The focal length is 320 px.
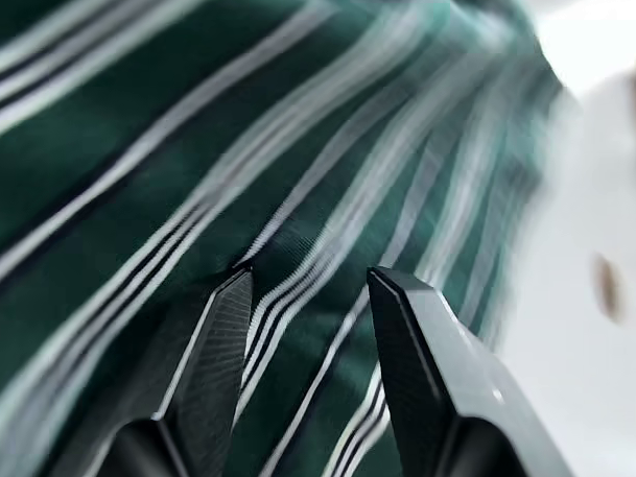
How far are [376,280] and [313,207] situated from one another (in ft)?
0.118

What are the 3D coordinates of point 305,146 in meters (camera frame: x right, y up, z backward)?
(-0.004, 0.031, -0.107)

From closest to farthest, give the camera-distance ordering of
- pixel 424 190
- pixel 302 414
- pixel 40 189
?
1. pixel 40 189
2. pixel 302 414
3. pixel 424 190

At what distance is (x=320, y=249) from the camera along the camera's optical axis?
10.9cm

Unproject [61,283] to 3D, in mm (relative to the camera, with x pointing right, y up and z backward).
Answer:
(-61, -11, -74)

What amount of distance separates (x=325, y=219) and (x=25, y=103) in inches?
3.25

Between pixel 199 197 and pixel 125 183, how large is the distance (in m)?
0.018

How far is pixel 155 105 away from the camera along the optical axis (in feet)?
0.282

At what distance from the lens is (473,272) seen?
144mm

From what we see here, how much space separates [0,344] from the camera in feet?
0.223

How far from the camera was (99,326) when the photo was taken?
75 mm

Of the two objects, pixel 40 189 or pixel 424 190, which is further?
pixel 424 190

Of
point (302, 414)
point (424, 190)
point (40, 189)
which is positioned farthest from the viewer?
point (424, 190)

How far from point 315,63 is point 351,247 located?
6.3cm

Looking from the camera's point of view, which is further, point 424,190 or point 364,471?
point 424,190

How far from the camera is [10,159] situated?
0.070 meters

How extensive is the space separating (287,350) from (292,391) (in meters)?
0.013

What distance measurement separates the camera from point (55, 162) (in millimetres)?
74

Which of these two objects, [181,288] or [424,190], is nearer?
[181,288]

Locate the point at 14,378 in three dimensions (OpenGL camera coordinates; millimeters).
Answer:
(-69, -32, -68)

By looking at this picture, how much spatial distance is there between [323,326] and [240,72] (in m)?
0.083

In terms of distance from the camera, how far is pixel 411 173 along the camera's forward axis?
5.23 inches

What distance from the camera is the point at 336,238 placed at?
0.112 meters
